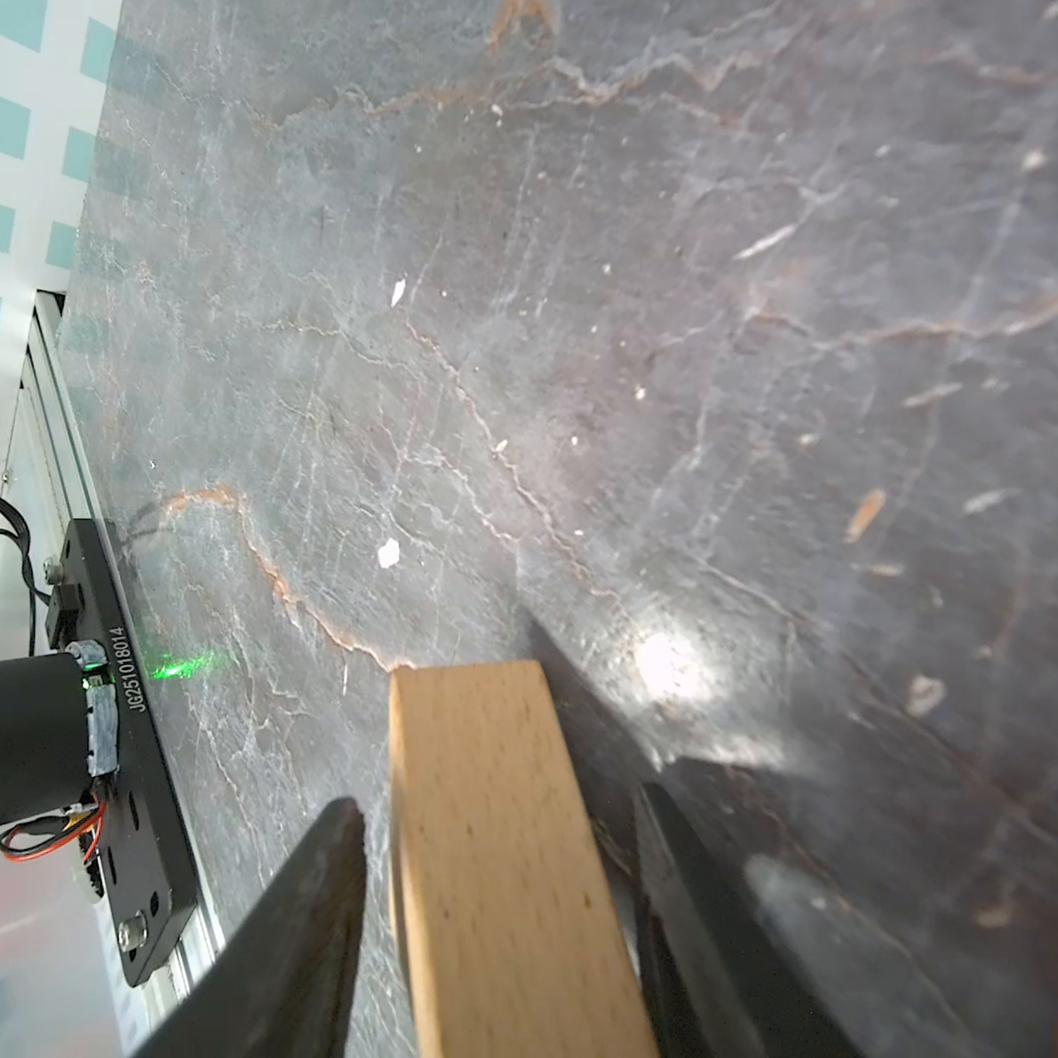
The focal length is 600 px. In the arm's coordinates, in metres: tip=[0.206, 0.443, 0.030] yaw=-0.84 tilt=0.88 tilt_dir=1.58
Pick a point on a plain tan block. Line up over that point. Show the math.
Plain tan block: at (506, 850)
Where the gripper would land: (499, 848)
Gap right in the image ≈ 0.012 m
Gap up in the image ≈ 0.008 m
Image right, in the arm's axes = (cos(yaw), sin(yaw)) = (cos(-0.84), sin(-0.84)) = (0.667, -0.745)
Image up, in the arm's axes = (-sin(yaw), cos(yaw)) = (0.745, 0.667)
Move = gap right * image right + gap up * image up = 0.012 * (0.667, -0.745) + 0.008 * (0.745, 0.667) = (0.014, -0.004) m
New position = tip + move = (0.206, 0.443) + (0.014, -0.004) = (0.220, 0.439) m
Distance to move = sqrt(0.014^2 + (-0.004)^2) = 0.015 m
Lined up before the move (within 0.02 m)? 0.015 < 0.02, so yes
